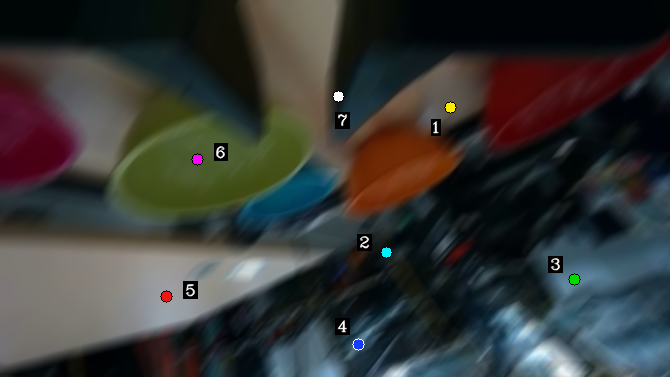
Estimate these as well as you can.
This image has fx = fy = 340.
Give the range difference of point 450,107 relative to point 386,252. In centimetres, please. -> -80.9 cm
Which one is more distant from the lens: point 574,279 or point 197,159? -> point 574,279
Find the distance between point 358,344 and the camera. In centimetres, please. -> 456.4 cm
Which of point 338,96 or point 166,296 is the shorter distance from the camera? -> point 338,96
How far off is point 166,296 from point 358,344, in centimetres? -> 417.0 cm
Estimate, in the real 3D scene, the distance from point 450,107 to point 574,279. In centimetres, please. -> 483.0 cm
